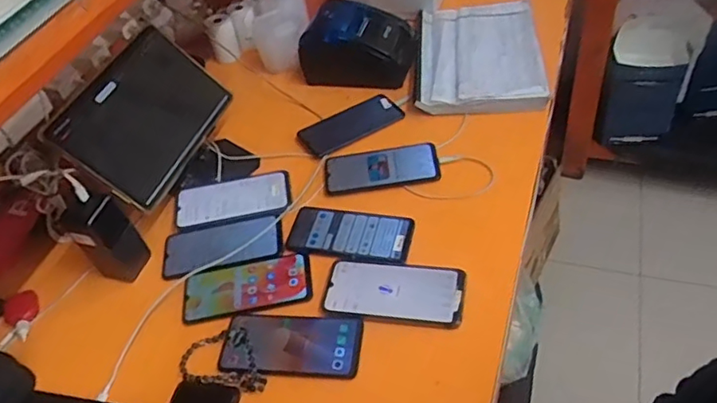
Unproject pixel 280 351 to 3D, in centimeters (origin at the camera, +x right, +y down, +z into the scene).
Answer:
(-9.1, 17.5, 67.4)

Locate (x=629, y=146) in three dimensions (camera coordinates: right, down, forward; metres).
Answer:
(0.806, -0.162, 1.707)

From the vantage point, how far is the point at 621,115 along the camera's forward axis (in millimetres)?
1642

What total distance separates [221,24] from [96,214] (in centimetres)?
51.1

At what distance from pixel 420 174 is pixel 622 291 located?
3.357 feet

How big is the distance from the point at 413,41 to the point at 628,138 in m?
1.009

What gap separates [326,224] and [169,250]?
0.220 metres

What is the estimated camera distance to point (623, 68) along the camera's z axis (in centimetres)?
154.6

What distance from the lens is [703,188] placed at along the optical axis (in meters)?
1.712

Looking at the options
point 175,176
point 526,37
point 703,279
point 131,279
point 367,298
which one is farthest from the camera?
point 703,279

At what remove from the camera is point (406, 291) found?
70.1 cm

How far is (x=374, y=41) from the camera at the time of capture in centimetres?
96.3

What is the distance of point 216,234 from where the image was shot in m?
0.802

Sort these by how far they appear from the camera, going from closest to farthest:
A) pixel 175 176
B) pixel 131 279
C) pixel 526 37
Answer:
pixel 131 279 → pixel 175 176 → pixel 526 37

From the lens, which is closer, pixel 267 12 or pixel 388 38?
pixel 388 38

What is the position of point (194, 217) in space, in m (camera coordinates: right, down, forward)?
(-0.232, 0.023, 0.822)

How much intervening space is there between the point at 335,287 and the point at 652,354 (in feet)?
3.874

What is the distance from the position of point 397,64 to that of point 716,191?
1265 millimetres

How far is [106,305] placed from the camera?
0.759 meters

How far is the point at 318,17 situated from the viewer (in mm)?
965

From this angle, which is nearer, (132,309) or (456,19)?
(132,309)

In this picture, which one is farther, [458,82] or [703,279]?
[703,279]

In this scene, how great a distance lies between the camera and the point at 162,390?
0.669 meters
